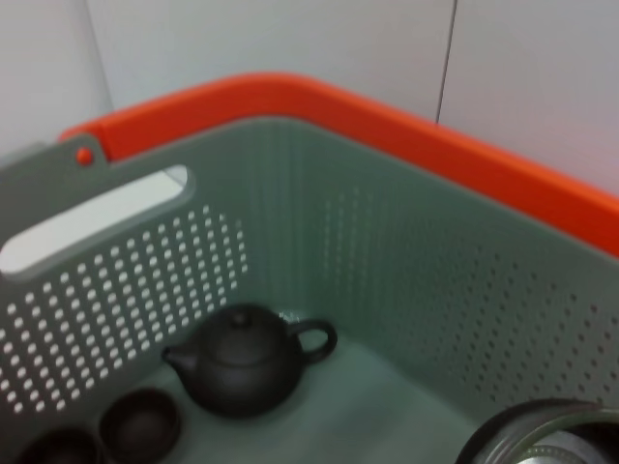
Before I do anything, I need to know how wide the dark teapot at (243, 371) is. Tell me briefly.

Around 8 centimetres across.

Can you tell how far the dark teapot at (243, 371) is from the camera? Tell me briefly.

37 centimetres.

